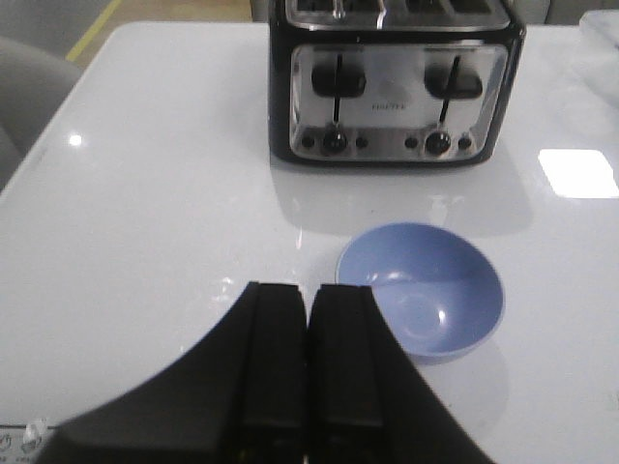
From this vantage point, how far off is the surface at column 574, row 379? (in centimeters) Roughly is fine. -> Around 39 cm
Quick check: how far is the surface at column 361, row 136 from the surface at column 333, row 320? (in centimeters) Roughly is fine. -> Around 45 cm
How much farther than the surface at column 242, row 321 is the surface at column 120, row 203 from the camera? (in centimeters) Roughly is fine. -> Around 44 cm
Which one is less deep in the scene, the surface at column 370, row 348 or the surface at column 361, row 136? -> The surface at column 370, row 348
